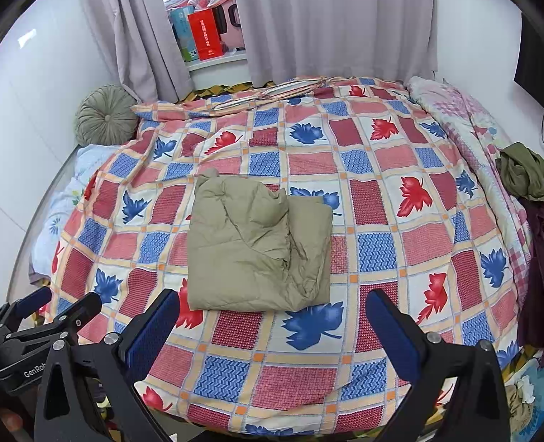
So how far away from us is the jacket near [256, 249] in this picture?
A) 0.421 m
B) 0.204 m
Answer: A
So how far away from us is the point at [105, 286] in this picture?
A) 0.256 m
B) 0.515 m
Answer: B
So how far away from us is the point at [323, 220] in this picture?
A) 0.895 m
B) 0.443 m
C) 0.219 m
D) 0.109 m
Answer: B
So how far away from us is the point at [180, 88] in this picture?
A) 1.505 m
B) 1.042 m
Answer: B
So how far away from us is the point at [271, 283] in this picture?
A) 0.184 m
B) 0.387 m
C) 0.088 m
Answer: B
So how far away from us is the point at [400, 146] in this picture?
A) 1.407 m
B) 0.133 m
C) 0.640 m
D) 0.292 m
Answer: C
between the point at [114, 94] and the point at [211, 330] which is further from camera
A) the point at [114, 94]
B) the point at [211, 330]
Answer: A
